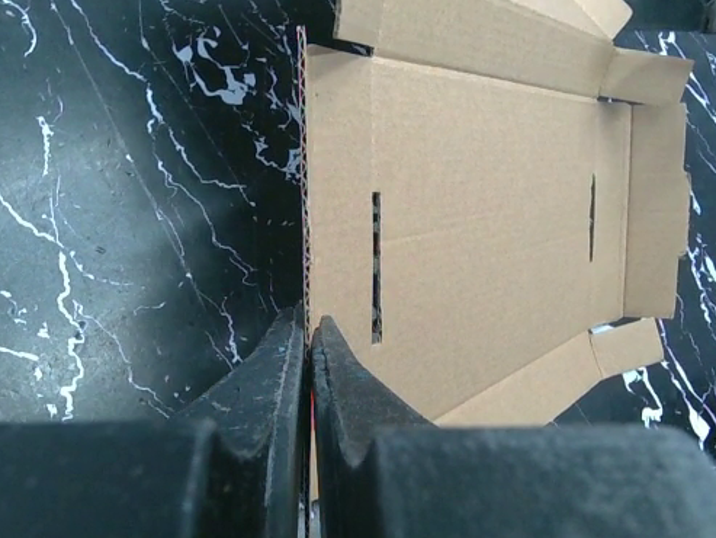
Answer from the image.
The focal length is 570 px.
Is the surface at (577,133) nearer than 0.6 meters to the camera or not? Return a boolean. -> True
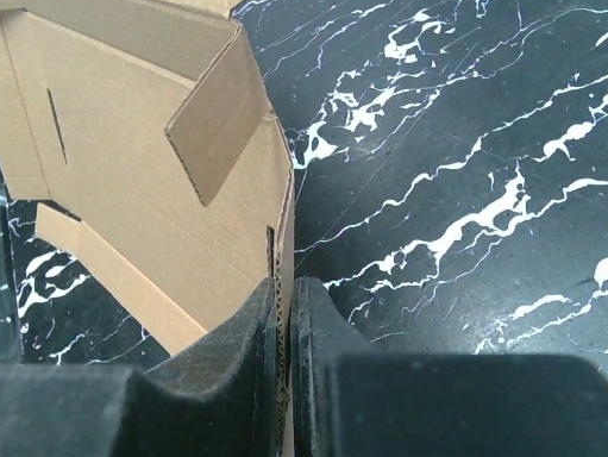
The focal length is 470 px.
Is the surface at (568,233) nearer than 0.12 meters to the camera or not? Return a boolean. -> False
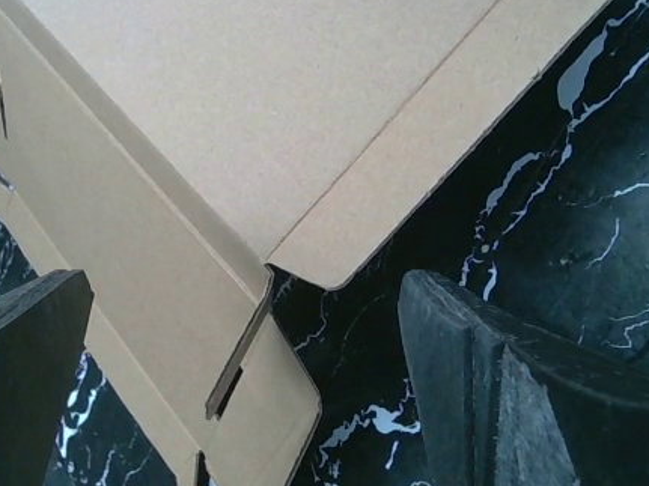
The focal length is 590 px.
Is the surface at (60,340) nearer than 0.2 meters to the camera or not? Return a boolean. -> True
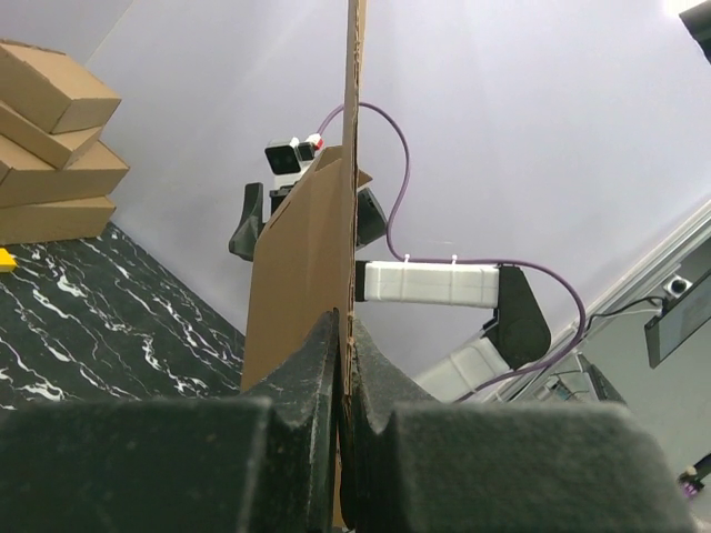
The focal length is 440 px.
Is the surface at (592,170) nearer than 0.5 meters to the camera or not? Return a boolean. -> False
